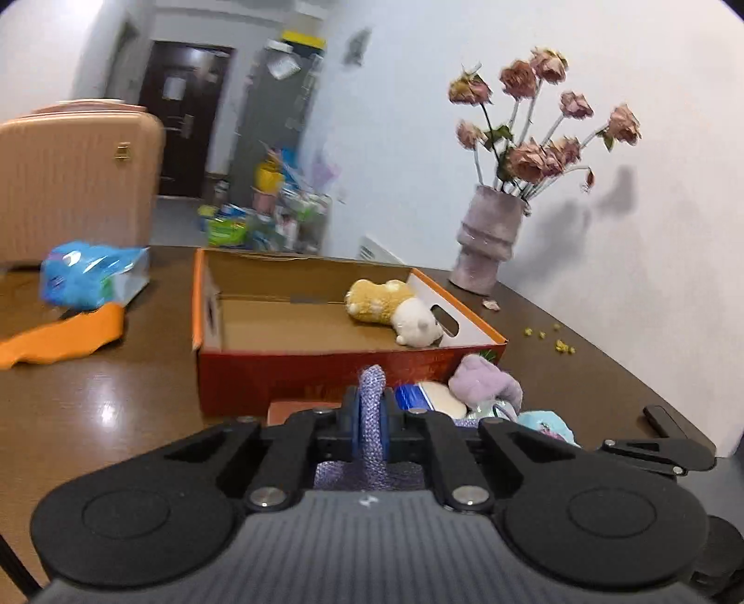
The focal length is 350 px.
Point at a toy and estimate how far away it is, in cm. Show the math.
Pixel: (391, 303)
Endpoints: (352, 285), (440, 336)
Size in the image = √((440 - 352)² + (336 - 285)²) = 102 px
Physical size ≈ 13.7 cm
Depth = focal length × physical size / size in the image = 350 × 13.7 / 102 = 47.0 cm
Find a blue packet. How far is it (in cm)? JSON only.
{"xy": [81, 275], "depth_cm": 30.2}
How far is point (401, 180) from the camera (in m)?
1.460
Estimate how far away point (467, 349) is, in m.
0.346
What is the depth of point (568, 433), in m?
0.302
